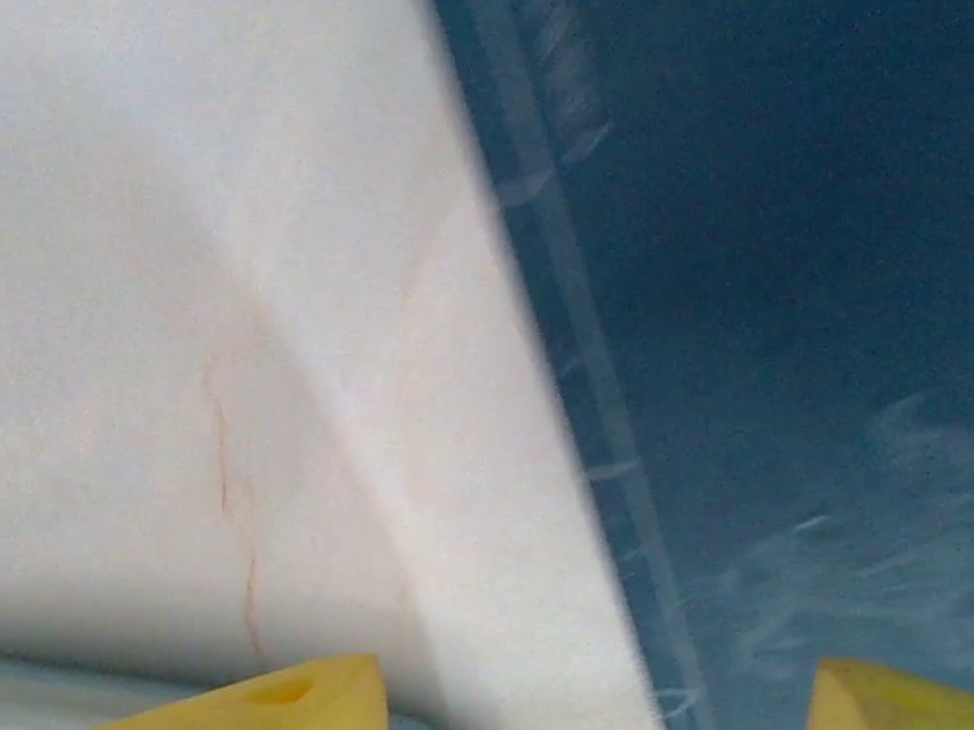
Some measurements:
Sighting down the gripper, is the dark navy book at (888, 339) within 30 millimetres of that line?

no

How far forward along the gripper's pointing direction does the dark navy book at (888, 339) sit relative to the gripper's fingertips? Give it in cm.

Approximately 4 centimetres.

